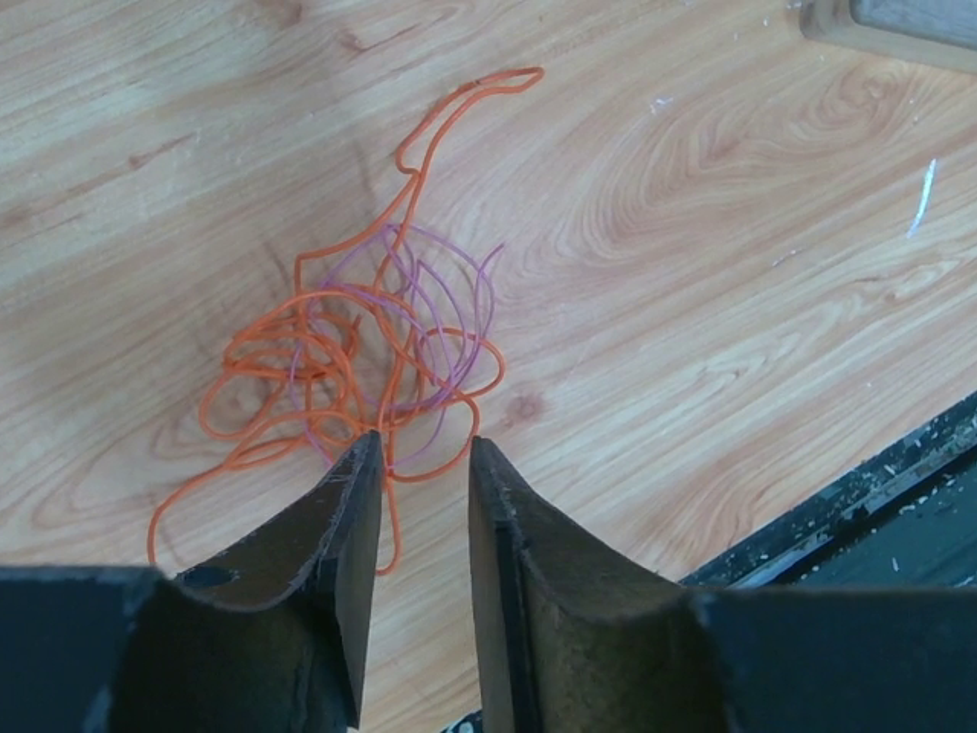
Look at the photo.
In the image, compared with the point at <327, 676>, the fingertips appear higher.
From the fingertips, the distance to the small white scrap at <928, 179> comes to 28.3 cm.
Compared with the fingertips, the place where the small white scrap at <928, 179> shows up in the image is higher.
